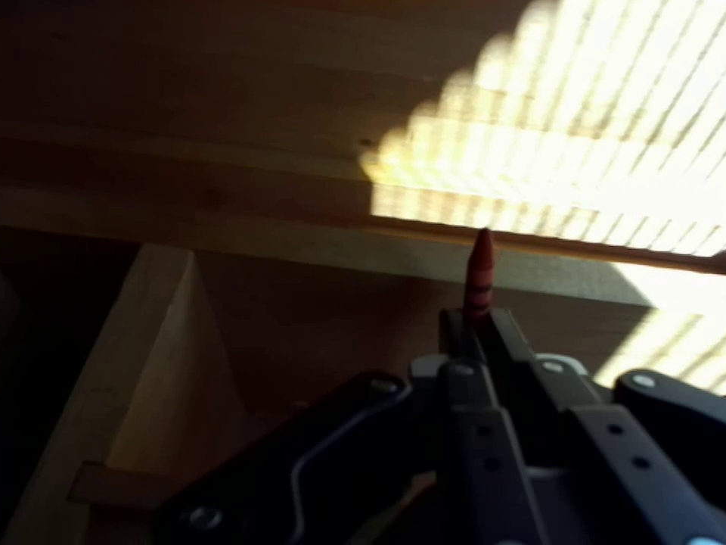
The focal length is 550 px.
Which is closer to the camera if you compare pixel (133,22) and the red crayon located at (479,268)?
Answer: The red crayon located at (479,268)
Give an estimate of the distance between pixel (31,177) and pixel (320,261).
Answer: ~12 inches
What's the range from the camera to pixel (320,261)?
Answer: ~7 inches
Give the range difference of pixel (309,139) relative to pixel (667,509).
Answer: ~11 inches
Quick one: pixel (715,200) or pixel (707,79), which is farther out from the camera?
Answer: Pixel (715,200)
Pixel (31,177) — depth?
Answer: ~15 inches
